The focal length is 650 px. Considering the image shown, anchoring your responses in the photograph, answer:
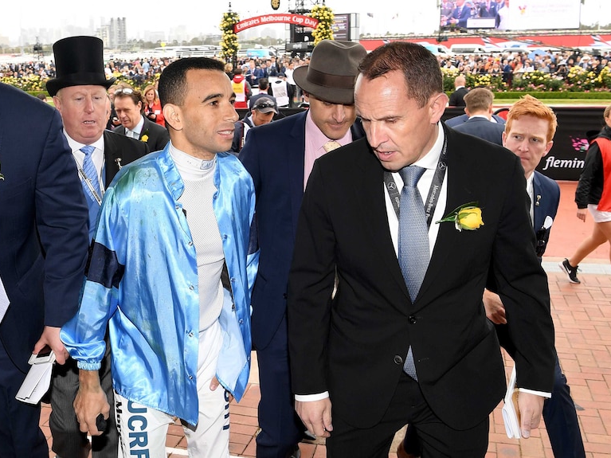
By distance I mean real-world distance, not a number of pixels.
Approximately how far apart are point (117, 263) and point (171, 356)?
18.5 inches

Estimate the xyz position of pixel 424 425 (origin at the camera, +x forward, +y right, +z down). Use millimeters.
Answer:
(2689, 493, 817)

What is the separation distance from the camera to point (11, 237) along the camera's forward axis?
2.96 m

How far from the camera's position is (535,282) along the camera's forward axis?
2.58 metres

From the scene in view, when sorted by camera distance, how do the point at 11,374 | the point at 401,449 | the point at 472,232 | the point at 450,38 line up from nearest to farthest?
the point at 472,232 → the point at 11,374 → the point at 401,449 → the point at 450,38

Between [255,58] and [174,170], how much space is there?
35.2 m

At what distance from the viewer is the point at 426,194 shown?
2.53m

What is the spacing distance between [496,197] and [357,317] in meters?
0.72

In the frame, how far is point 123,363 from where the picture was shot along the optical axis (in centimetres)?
290

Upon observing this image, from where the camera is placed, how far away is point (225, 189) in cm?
306

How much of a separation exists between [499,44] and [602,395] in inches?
2130

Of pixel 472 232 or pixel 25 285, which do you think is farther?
pixel 25 285

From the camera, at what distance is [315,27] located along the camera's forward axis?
33.6 metres

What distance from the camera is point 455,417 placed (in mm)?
2573

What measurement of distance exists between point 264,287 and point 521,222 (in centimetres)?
155

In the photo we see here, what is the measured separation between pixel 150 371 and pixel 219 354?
323 millimetres

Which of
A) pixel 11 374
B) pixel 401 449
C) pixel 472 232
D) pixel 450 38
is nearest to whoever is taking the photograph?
pixel 472 232

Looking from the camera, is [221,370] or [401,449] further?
[401,449]

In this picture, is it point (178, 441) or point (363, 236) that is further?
point (178, 441)

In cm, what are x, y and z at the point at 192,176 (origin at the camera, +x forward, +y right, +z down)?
(299, -52, -24)

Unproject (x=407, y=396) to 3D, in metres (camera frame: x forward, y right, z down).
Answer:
(2.63, 0.41, 0.68)

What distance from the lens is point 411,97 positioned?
7.77 ft

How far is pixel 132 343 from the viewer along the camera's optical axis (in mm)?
2942
